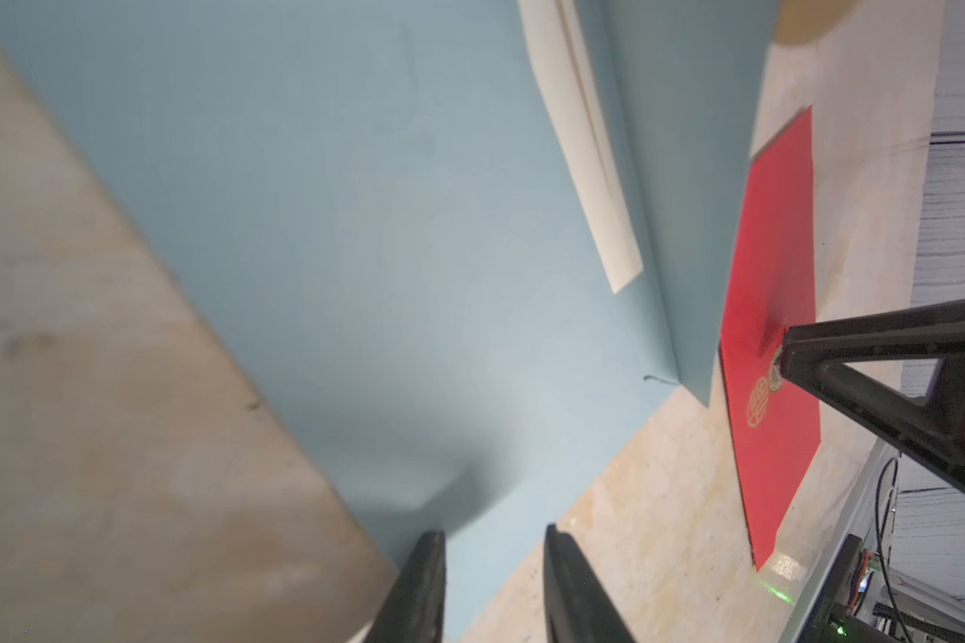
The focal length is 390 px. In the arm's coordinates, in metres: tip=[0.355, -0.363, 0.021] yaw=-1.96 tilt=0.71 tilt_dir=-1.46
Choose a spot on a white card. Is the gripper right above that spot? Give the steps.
White card: at (573, 99)
Spot straight below the gripper: (473, 533)
Error right in the image ≈ 0.023 m
Error up in the image ≈ 0.098 m
Image right, in the arm's axes = (cos(yaw), sin(yaw)) = (cos(-1.96), sin(-1.96)) = (-0.379, -0.925)
Image up, in the arm's axes = (-sin(yaw), cos(yaw)) = (0.925, -0.379)
Move = error right * image right + error up * image up = 0.023 * (-0.379, -0.925) + 0.098 * (0.925, -0.379) = (0.082, -0.058) m
New position = tip + move = (0.355, -0.363) + (0.082, -0.058) = (0.437, -0.421) m
Length of the move = sqrt(0.082^2 + (-0.058)^2) = 0.100 m
Lined up (within 0.02 m)? 0.100 >= 0.02, so no
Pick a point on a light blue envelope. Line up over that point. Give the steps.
Light blue envelope: at (365, 222)
Spot straight below the gripper: (473, 533)
Error right in the image ≈ -0.026 m
Error up in the image ≈ 0.071 m
Image right, in the arm's axes = (cos(yaw), sin(yaw)) = (cos(-1.96), sin(-1.96)) = (-0.379, -0.925)
Image up, in the arm's axes = (-sin(yaw), cos(yaw)) = (0.925, -0.379)
Move = error right * image right + error up * image up = -0.026 * (-0.379, -0.925) + 0.071 * (0.925, -0.379) = (0.076, -0.003) m
New position = tip + move = (0.355, -0.363) + (0.076, -0.003) = (0.431, -0.366) m
Length of the move = sqrt(0.076^2 + (-0.003)^2) = 0.076 m
Lined up already (within 0.02 m)? 0.076 >= 0.02, so no
